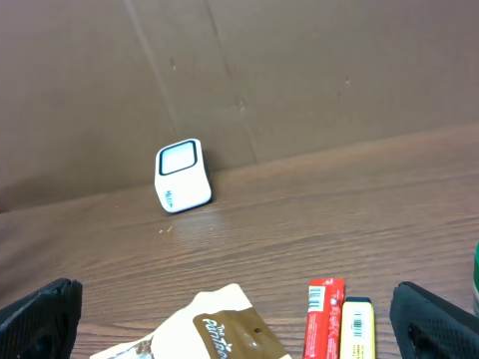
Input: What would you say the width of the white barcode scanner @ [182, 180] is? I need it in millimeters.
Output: roughly 88 mm
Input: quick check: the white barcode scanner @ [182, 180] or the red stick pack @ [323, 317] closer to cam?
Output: That would be the red stick pack.
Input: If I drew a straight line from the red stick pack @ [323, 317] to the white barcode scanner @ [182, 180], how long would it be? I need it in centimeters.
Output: I get 32.9 cm.
